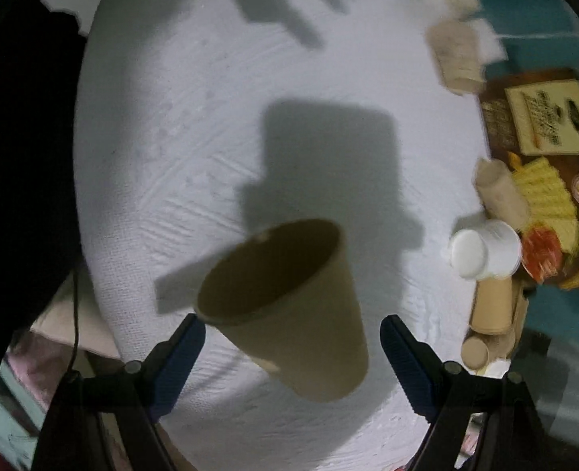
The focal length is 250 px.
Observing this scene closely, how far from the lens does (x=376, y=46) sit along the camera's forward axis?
0.584 feet

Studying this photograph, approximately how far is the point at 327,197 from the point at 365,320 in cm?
10.1

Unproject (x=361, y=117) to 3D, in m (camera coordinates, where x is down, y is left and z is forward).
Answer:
(-0.093, -0.056, 0.171)

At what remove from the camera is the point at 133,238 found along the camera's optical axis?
11.5cm

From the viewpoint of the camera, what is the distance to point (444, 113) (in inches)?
8.80

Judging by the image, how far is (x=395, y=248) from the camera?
191mm

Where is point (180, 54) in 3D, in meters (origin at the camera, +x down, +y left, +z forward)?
(-0.118, 0.070, 0.115)

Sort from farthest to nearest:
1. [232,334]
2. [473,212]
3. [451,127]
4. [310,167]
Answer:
[473,212]
[451,127]
[310,167]
[232,334]

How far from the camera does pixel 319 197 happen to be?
0.160m

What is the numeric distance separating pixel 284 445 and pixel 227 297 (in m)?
0.159

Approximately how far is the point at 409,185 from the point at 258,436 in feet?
0.813

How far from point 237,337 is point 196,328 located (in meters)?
0.029

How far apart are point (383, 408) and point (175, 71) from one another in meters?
0.344

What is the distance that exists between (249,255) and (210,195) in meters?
0.041

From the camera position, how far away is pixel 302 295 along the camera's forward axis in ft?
0.259

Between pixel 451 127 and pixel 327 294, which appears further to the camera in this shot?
pixel 451 127

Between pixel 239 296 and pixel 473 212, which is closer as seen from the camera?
pixel 239 296

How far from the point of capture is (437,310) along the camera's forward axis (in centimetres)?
22.5

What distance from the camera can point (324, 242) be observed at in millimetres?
128

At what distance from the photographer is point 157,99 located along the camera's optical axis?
0.373 ft

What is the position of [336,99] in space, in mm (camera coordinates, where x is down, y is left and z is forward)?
(-102, -35, 162)

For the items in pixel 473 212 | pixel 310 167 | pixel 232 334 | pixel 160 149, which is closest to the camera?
pixel 232 334

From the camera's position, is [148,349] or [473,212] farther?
[473,212]
